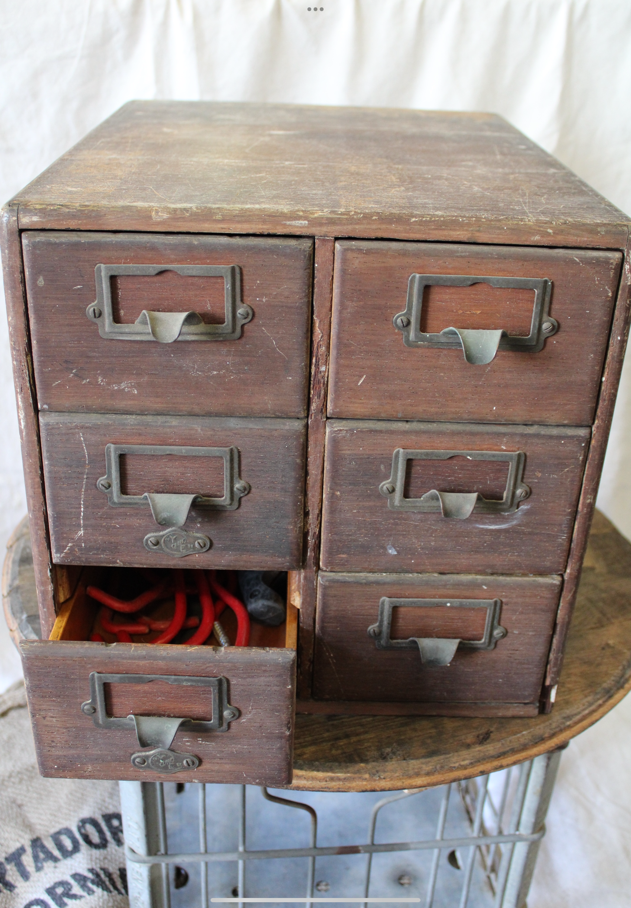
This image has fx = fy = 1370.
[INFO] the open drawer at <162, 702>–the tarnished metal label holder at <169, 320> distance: 21.7 cm
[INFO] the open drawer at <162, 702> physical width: 15.0 cm
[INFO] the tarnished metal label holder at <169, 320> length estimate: 9.0 cm
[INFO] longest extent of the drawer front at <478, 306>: 15.4 cm
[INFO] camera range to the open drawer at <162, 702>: 77.9 cm
